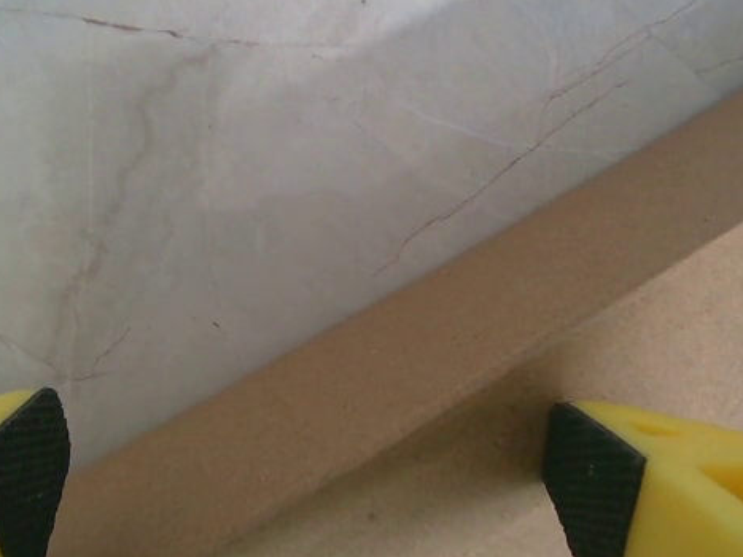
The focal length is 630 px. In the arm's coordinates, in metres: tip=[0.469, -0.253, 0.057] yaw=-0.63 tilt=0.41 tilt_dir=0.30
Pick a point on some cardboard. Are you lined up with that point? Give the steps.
Cardboard: at (202, 479)
Spot straight below the gripper: (306, 427)
Offset right in the image ~ -0.015 m
Offset up in the image ~ -0.010 m
Image right, in the arm's axes = (cos(yaw), sin(yaw)) = (cos(-0.63), sin(-0.63)) = (0.808, -0.589)
Image up, in the arm's axes = (-sin(yaw), cos(yaw)) = (0.589, 0.808)
Move = offset right * image right + offset up * image up = -0.015 * (0.808, -0.589) + (-0.010) * (0.589, 0.808) = (-0.018, 0.001) m
New position = tip + move = (0.469, -0.253) + (-0.018, 0.001) = (0.451, -0.252) m
Length of the move = sqrt((-0.018)**2 + 0.001**2) = 0.018 m
Lined up (within 0.02 m)? 0.018 < 0.02, so yes
